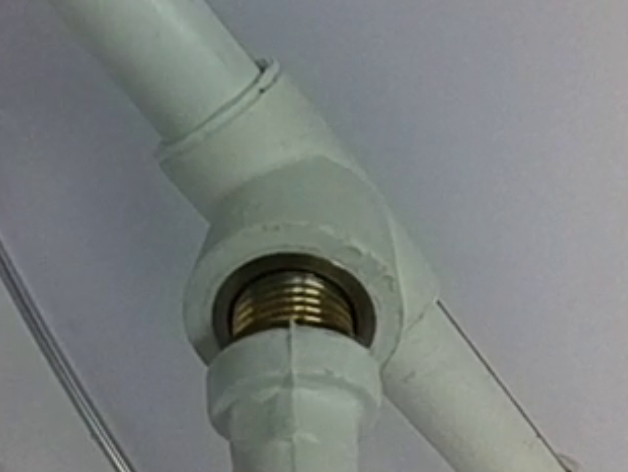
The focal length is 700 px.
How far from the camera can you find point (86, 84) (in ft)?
2.106

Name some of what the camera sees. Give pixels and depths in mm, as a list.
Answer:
- squared collar [290, 379]: 104 mm
- white tap [284, 432]: 100 mm
- socket [282, 201]: 126 mm

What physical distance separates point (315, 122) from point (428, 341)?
0.180 ft

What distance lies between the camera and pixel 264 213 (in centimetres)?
12.3

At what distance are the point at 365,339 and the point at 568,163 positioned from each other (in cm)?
48.4

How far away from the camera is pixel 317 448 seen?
9.9 cm

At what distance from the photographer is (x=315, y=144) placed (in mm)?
139

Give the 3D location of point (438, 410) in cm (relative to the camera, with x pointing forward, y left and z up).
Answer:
(16.2, -3.0, -4.2)

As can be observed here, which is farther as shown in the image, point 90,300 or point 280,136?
point 90,300

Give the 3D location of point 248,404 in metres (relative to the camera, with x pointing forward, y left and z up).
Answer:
(0.104, 0.010, -0.026)

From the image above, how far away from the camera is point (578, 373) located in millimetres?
568

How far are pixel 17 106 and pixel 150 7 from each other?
60.8 cm

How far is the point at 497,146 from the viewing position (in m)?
0.569

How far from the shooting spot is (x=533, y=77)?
55.8 centimetres

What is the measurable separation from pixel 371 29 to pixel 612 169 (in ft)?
0.784

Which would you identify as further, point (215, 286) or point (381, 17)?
point (381, 17)

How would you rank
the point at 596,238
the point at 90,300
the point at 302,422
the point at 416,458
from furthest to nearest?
the point at 90,300, the point at 416,458, the point at 596,238, the point at 302,422

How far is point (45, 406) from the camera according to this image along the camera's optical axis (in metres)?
0.592
